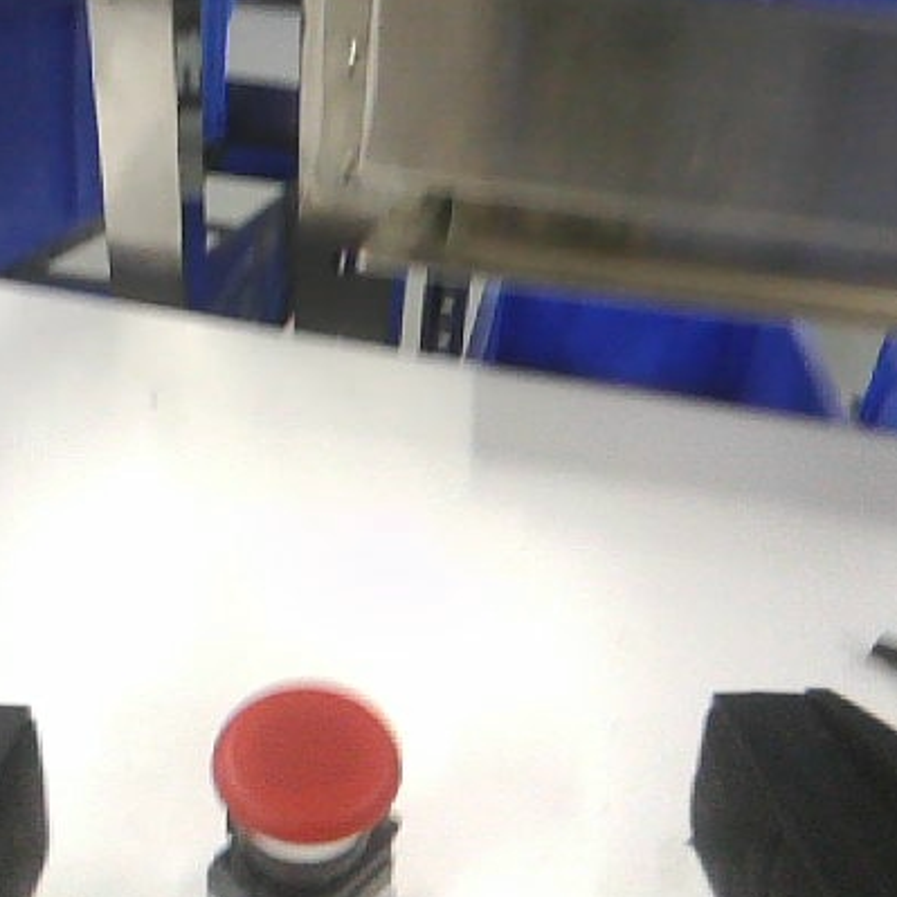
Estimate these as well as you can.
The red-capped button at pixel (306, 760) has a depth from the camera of 20.5 cm.
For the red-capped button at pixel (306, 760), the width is 3.4 cm.
